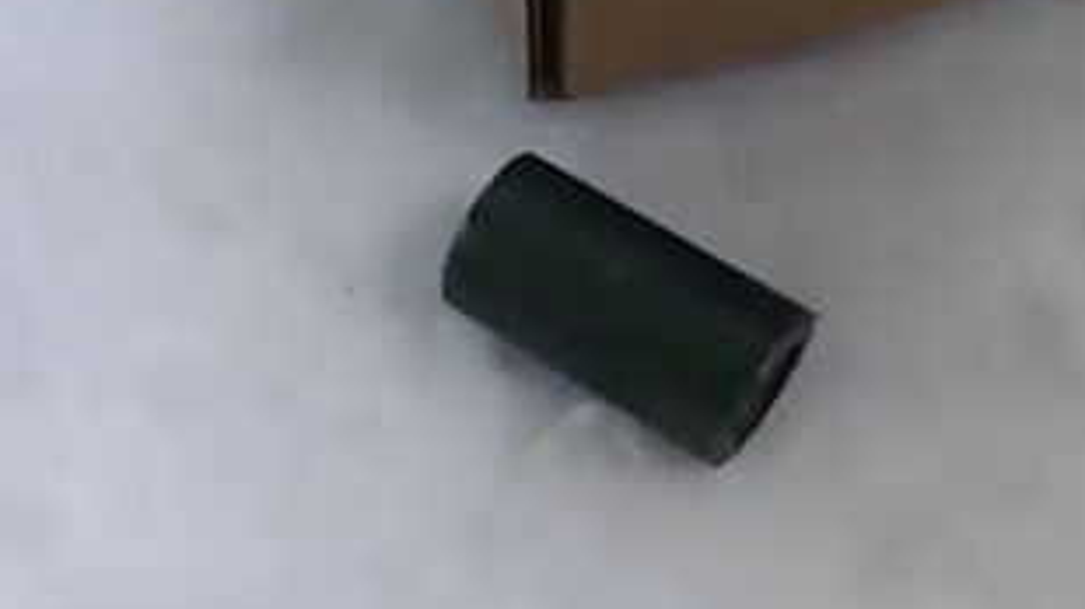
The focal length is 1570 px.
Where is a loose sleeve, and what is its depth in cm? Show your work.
Pixel: (624, 306)
Edges: (467, 220), (777, 397)
Apparent size = √((777 − 467)² + (397 − 220)²) = 357 px
Actual size ≈ 3.8 cm
Distance from the camera = focal length × actual size ÷ apparent size = 1570 × 3.8 ÷ 357 = 16.7 cm
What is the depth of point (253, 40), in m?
0.20
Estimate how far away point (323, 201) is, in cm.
19.1
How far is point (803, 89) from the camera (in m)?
0.18
